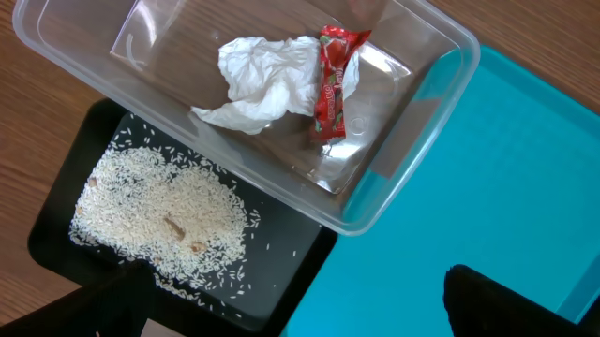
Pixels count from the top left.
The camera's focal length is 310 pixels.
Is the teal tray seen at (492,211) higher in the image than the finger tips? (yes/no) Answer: Yes.
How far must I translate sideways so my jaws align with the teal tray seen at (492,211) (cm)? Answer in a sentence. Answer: To line the gripper up with the teal tray seen at (492,211), it needs to move 21.8 centimetres right.
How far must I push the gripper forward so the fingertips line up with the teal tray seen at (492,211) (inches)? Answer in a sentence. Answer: Along the tool axis, the teal tray seen at (492,211) sits beyond the tool tip by 8.6 inches.
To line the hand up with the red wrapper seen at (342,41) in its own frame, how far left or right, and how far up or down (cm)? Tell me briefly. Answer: The gripper should go 4.1 centimetres right and 5.4 centimetres up.
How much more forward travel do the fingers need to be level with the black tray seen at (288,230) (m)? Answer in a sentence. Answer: To be level with the black tray seen at (288,230), the gripper must still advance 0.207 metres.
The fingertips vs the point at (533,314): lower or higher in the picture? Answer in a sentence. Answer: The fingertips are higher in the picture.
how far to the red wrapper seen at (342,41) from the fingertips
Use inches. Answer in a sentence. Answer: From the fingertips, the distance to the red wrapper seen at (342,41) comes to 10.4 inches.
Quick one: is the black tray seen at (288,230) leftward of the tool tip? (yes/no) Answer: Yes.
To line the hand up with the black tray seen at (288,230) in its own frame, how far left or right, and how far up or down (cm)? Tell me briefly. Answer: Move the gripper 1.5 centimetres left and 14.0 centimetres down.
